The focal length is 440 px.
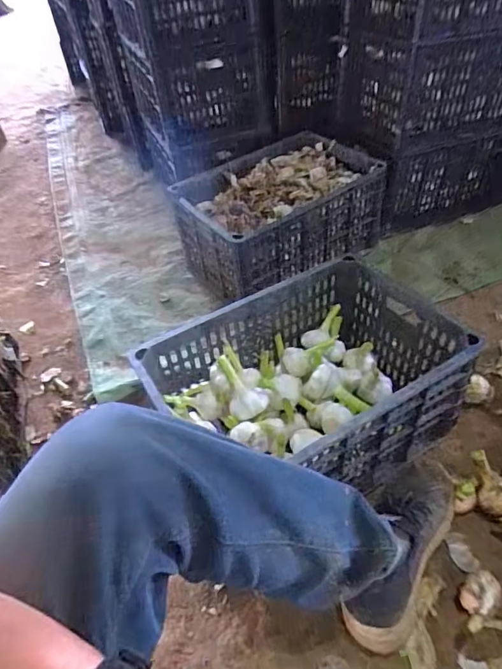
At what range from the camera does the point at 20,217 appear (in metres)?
1.55

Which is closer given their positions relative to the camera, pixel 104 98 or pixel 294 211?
pixel 294 211

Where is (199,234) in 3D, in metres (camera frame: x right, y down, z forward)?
(-0.120, -0.236, 1.042)

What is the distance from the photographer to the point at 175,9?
1.02m

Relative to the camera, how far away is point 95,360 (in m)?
1.01

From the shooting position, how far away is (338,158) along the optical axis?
1.17 meters

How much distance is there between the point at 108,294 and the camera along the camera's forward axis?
3.829 ft

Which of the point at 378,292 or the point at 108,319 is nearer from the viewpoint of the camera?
the point at 378,292

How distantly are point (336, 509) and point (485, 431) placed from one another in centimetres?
43.1

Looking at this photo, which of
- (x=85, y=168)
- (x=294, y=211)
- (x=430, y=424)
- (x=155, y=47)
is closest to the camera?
(x=430, y=424)

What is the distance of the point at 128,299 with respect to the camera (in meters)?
1.15

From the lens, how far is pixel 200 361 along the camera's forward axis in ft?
2.55

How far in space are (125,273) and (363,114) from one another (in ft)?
2.49

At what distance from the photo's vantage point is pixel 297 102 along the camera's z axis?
4.264 feet

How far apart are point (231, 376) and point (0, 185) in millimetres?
1439

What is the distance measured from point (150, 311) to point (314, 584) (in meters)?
0.77

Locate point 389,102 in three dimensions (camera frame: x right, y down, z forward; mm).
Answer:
(344, -577, 1101)

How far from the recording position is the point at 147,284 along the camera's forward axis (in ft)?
3.85

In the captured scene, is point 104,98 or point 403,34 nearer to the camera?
point 403,34

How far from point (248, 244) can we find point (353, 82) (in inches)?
27.07

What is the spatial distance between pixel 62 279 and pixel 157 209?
1.245 ft

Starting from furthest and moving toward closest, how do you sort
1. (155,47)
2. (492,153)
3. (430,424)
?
(492,153), (155,47), (430,424)

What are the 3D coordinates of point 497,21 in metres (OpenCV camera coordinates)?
(0.555, -0.704, 0.998)
